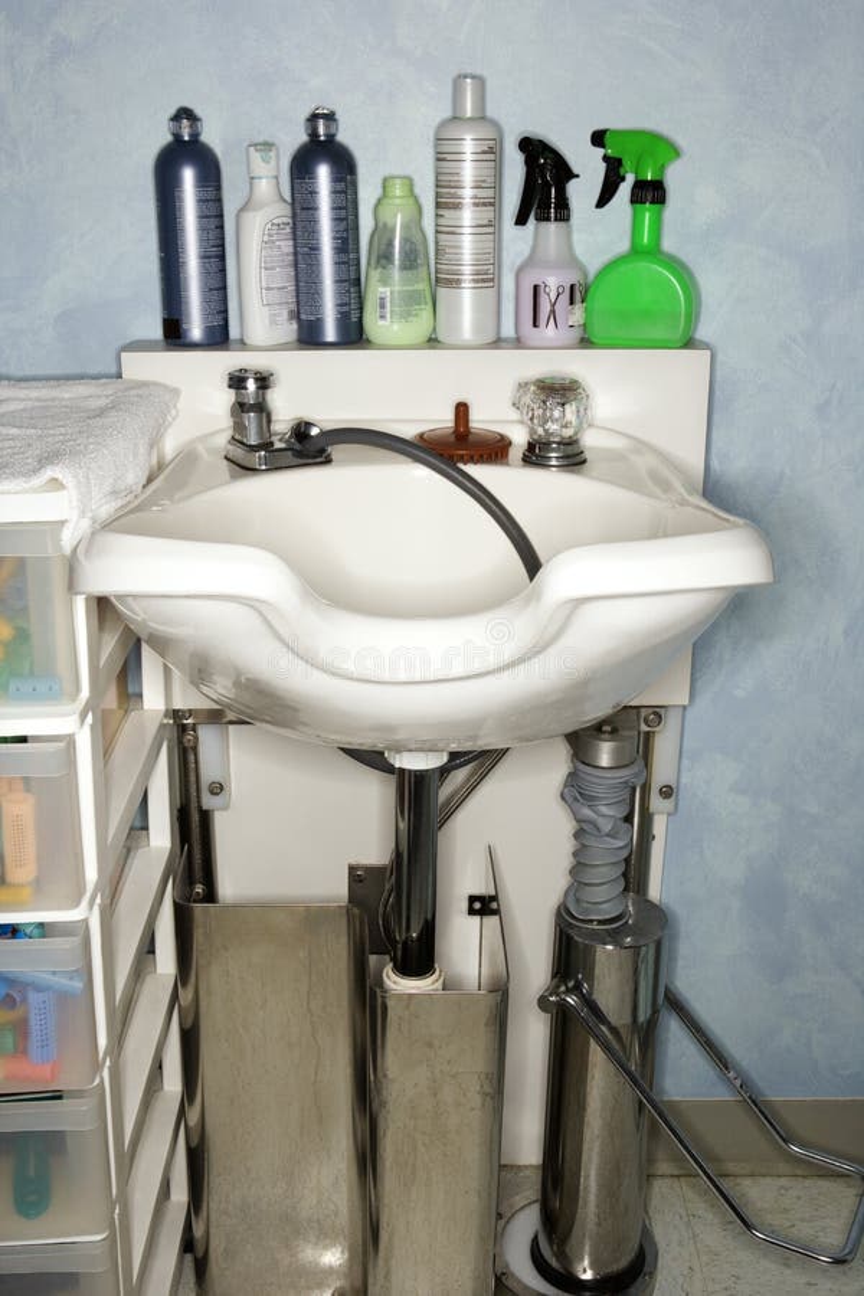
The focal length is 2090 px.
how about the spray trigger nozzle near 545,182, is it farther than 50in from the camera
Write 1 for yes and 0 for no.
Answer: 1
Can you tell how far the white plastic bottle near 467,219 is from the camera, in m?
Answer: 1.912m
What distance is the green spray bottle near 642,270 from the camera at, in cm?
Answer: 193.2cm
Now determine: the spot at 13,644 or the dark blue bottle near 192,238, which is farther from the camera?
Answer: The dark blue bottle near 192,238
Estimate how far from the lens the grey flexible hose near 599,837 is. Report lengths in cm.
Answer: 199.6cm
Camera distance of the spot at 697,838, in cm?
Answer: 219.1cm
